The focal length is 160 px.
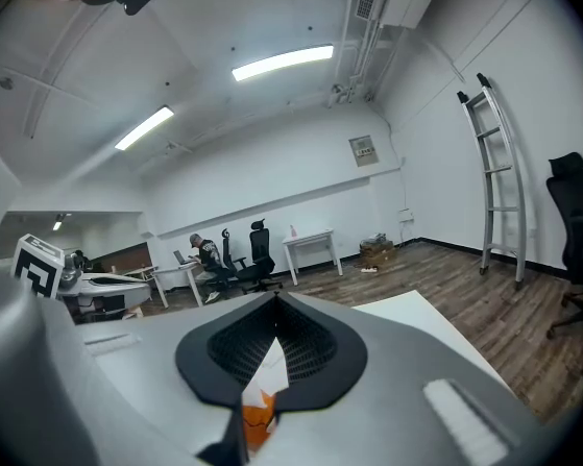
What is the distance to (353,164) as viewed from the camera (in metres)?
2.25

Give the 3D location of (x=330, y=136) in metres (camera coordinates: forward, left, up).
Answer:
(2.208, -0.643, 1.544)

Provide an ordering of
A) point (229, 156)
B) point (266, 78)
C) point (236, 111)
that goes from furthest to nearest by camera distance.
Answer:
1. point (229, 156)
2. point (236, 111)
3. point (266, 78)

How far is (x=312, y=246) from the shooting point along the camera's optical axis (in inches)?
101.80

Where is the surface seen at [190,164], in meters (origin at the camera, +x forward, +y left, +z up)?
(2.425, 1.904, 1.275)

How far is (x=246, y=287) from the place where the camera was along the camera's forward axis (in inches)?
96.63

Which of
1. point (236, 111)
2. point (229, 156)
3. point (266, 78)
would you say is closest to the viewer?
point (266, 78)

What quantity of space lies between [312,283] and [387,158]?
2269mm

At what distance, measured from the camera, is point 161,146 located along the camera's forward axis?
2.00m

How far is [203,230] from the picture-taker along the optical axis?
104.64 inches

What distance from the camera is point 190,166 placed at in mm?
2432

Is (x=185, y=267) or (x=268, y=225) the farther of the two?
(x=268, y=225)

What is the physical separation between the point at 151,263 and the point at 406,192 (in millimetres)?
5304

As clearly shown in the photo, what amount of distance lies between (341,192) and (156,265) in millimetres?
4129

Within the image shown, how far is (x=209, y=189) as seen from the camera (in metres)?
2.48

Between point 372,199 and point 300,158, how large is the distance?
132.7 cm

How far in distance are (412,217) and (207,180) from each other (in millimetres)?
3582

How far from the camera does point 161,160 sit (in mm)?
2335

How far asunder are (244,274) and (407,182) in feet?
9.34

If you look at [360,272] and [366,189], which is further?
[366,189]

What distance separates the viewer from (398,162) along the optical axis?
7.099 feet

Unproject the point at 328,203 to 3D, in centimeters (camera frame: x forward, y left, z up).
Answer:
(242.8, -58.5, 46.0)

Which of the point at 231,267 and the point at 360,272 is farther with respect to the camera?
the point at 231,267
